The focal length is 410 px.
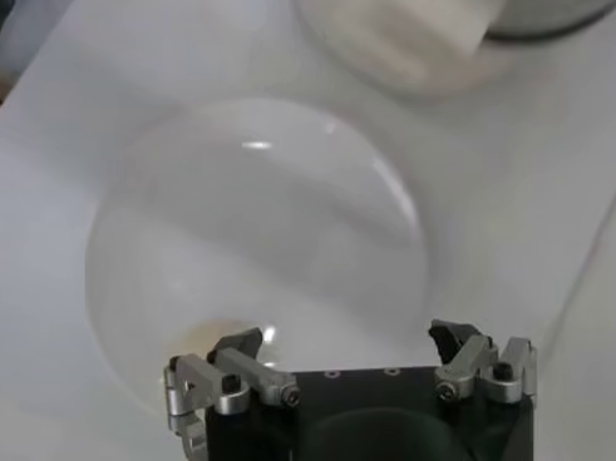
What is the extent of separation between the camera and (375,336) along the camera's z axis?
42.3cm

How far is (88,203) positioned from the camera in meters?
0.380

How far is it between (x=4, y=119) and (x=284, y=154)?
0.800ft

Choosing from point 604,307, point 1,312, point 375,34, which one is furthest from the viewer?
point 604,307

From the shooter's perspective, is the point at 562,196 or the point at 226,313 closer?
the point at 226,313

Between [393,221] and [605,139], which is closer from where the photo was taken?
[393,221]

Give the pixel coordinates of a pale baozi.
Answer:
(212,335)

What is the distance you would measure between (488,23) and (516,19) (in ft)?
0.178

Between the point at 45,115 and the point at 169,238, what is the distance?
151 mm

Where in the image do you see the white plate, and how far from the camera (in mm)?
[236, 213], 403 mm

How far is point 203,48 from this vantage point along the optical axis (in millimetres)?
404

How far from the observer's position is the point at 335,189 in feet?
1.364

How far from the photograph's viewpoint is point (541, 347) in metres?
0.466

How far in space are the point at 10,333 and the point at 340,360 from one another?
30.0 cm

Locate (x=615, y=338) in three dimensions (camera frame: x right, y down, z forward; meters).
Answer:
(0.371, 0.131, 0.476)

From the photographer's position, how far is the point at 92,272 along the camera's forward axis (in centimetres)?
37.6

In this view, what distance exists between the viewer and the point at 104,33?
1.267 feet

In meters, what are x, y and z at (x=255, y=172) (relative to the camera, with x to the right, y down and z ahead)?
(-0.050, -0.056, 0.403)

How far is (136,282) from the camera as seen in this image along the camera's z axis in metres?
0.383
